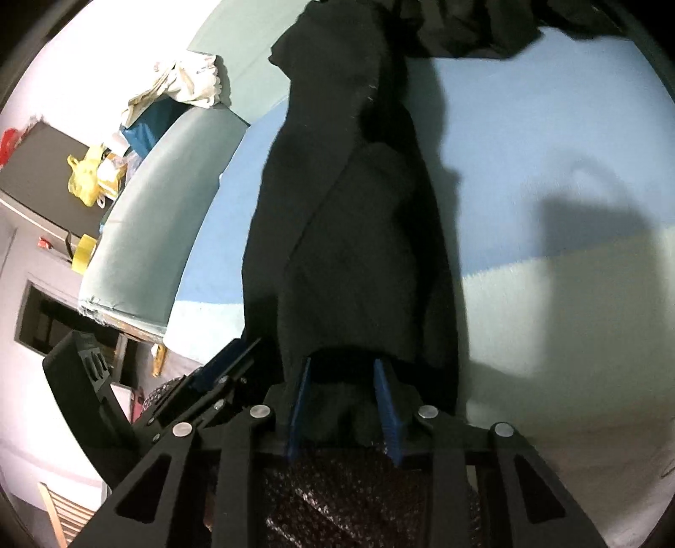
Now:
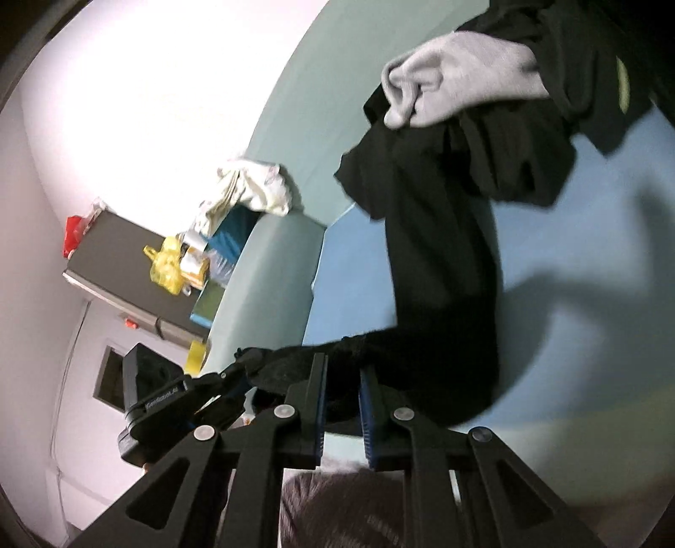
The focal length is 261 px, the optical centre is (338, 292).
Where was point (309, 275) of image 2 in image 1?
[218, 168]
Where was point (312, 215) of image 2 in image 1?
[238, 111]
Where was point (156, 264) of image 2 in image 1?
[76, 174]
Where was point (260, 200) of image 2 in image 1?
[188, 91]
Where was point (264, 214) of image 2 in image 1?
[189, 106]
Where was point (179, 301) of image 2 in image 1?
[93, 214]
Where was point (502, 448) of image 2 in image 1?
on the gripper
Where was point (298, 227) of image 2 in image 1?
[219, 121]
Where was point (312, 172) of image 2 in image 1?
[248, 65]
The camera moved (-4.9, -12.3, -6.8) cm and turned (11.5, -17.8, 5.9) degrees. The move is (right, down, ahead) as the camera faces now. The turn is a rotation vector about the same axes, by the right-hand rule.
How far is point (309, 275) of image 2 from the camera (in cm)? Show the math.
Same point in image 1: (218, 168)
Lens distortion: too large to triangulate
Depth by eye ≈ 76.6 cm
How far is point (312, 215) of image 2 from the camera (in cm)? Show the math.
Same point in image 1: (238, 111)
Lens distortion: too large to triangulate
Depth by eye ≈ 82.9 cm
